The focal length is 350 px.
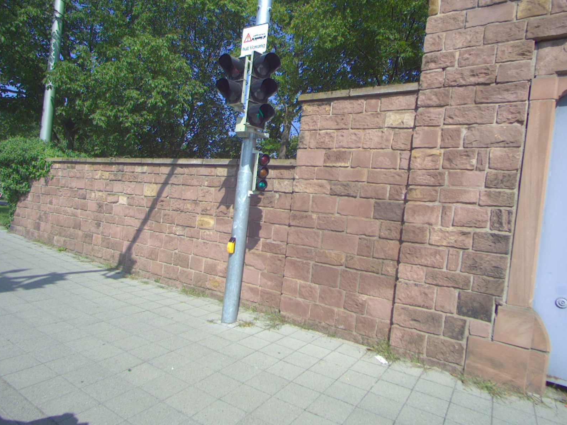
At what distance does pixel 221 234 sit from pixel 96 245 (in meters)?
3.44

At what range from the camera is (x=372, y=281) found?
13.2 feet

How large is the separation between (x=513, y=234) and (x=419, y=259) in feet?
2.92

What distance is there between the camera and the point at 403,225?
3.94 metres

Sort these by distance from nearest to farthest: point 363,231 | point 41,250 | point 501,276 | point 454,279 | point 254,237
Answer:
point 501,276, point 454,279, point 363,231, point 254,237, point 41,250

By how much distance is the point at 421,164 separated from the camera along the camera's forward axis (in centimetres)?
385

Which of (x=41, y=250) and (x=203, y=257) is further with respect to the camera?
(x=41, y=250)

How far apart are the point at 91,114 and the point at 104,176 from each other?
6182mm

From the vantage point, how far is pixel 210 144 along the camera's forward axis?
20819 millimetres

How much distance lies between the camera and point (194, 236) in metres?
5.72

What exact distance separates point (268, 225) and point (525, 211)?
3.00 meters

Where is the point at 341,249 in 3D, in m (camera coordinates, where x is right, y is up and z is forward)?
(0.71, -0.44, 4.32)

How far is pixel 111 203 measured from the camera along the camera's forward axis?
7034mm

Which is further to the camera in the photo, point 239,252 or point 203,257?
point 203,257

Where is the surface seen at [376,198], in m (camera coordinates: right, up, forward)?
(1.09, 0.15, 4.11)

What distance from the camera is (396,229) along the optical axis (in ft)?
13.0

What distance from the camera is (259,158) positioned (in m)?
4.25

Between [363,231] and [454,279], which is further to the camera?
[363,231]

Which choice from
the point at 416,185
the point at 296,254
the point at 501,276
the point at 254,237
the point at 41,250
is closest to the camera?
the point at 501,276

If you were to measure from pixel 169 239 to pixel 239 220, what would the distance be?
2.27 metres

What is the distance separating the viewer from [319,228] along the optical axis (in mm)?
4468

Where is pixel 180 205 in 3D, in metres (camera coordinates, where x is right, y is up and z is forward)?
(-1.75, 0.12, 5.96)

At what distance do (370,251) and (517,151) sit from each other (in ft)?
5.72
